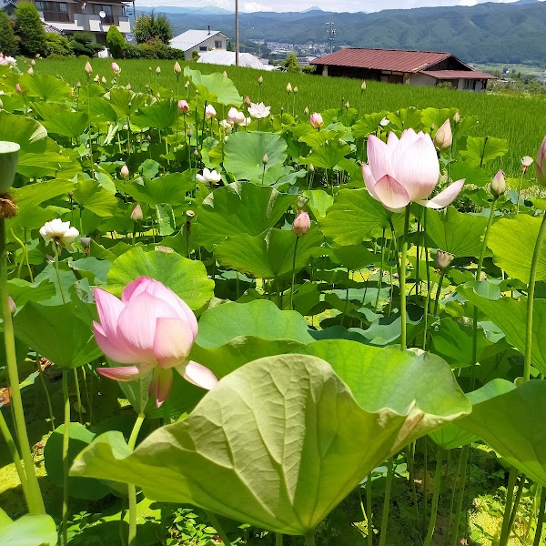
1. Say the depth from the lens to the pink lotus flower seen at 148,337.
I'd estimate 105.7 centimeters.
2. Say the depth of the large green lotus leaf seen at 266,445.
I'd estimate 105.4 centimeters.
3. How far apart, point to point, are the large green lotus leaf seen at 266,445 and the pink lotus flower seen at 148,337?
The distance is about 21.1 centimeters.
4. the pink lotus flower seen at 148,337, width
Looks like 19.5 centimeters.
